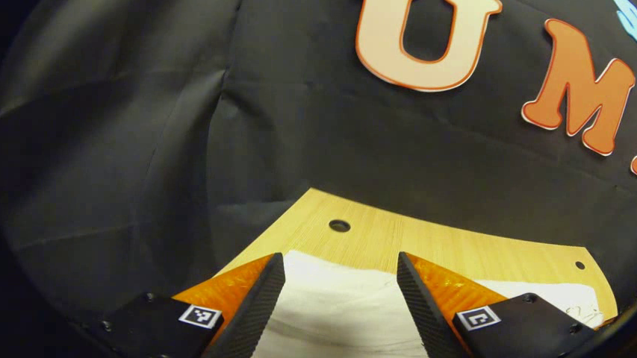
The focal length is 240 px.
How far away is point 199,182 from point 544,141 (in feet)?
3.216

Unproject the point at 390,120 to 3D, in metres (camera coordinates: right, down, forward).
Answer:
(0.188, -0.172, 0.584)

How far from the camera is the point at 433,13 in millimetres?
400

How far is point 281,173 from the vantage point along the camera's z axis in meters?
0.749

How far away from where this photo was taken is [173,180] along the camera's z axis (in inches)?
22.74

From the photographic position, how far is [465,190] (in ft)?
1.921

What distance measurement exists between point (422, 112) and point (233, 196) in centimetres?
62.9

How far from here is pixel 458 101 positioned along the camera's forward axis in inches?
19.11

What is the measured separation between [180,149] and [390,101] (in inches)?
22.72

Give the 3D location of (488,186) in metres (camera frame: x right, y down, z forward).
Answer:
(0.474, 0.038, 0.551)

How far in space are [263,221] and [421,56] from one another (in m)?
0.724

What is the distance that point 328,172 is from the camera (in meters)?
0.720

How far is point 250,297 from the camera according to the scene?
0.320 feet

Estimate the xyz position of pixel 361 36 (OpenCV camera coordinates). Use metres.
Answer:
(0.102, -0.412, 0.501)

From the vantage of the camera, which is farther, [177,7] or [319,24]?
[319,24]

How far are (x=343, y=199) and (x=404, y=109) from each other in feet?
1.137

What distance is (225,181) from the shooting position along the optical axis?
2.327 feet

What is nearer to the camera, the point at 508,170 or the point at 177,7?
the point at 177,7

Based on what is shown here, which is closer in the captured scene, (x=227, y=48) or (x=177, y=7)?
(x=177, y=7)

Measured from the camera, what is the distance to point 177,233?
0.633 meters

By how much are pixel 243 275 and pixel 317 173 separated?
0.622 m
